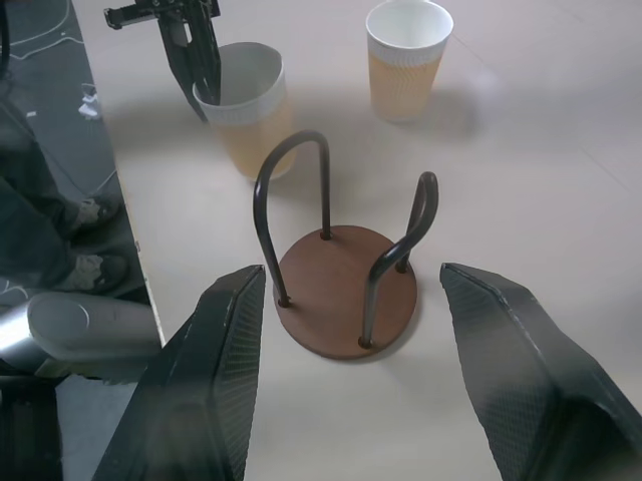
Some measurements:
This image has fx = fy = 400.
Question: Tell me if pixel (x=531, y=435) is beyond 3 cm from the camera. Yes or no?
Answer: Yes.

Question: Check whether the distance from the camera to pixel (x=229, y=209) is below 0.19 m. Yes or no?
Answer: No.

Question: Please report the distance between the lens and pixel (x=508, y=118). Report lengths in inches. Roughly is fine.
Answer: I'd estimate 15 in.

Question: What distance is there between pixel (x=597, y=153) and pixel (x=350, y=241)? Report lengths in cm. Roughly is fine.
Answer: About 24 cm apart.

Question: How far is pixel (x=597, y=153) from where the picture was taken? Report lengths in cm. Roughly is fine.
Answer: Roughly 35 cm from the viewpoint.

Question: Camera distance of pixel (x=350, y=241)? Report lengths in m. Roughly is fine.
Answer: It's 0.31 m away.

